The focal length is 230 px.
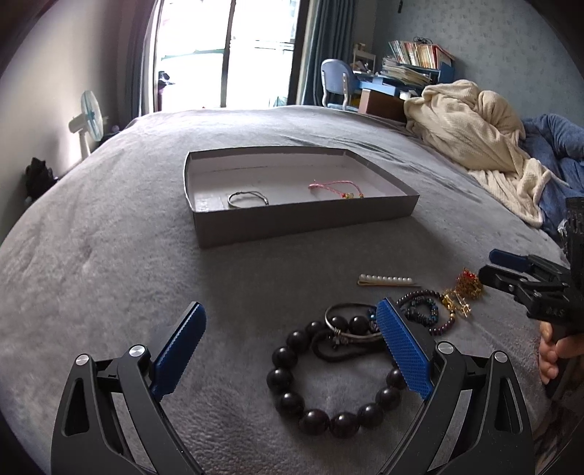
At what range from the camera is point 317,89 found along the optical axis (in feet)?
6.441

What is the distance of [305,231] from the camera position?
8.88 inches

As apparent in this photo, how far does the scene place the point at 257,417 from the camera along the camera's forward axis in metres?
0.086

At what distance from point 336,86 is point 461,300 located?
1.588m

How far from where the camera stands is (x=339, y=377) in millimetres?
111

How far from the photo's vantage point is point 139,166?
1.064 ft

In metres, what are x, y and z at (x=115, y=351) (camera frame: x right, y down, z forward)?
(-0.111, 0.069, 0.095)

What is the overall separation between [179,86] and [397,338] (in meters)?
3.158

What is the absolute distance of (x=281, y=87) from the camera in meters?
2.225

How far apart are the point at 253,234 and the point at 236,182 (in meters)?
0.132

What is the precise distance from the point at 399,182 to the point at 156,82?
2851 mm

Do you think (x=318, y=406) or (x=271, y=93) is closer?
(x=318, y=406)

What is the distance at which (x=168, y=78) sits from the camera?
6.415 ft

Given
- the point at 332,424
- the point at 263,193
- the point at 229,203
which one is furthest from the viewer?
the point at 263,193

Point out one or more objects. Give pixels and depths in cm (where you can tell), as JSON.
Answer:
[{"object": "slim grey wire bangle", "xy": [248, 199]}, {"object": "thin silver bangle", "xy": [350, 322]}, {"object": "gold charm", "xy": [348, 196]}, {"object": "white pearl hair clip", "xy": [386, 280], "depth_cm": 18.2}, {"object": "shallow grey cardboard box lid", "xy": [302, 223], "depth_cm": 21.5}, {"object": "grey bedspread", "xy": [109, 255], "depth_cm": 15.8}]

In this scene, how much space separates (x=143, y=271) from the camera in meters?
0.154

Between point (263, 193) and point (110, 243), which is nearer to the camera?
point (110, 243)

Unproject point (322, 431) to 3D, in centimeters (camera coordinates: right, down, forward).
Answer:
(1.4, 9.0, 7.8)
